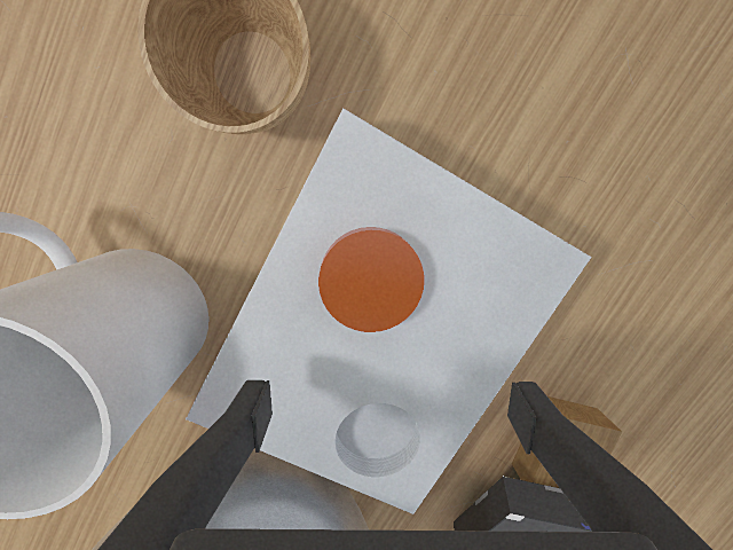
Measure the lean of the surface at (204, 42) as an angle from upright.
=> Approx. 25 deg.
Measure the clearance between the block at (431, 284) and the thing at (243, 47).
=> Approx. 2.0 centimeters.
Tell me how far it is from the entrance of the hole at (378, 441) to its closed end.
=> Approx. 1.5 centimeters.
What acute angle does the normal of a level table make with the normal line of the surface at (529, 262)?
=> Approx. 0 deg.
